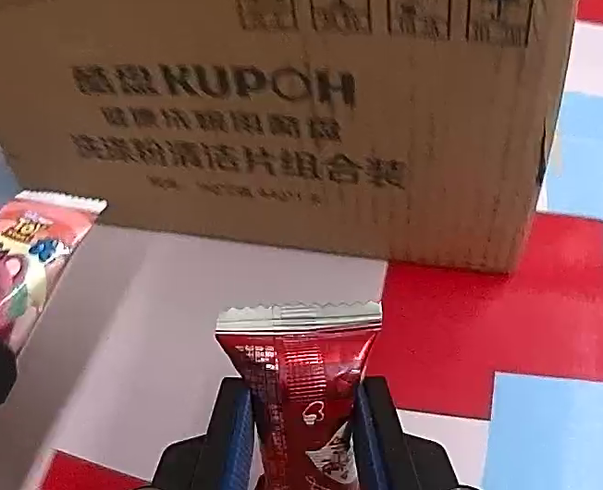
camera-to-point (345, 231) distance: 8.7 inches
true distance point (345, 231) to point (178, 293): 2.9 inches
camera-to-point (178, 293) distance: 9.2 inches
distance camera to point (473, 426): 7.1 inches
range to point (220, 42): 6.5 inches
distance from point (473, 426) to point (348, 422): 3.5 inches
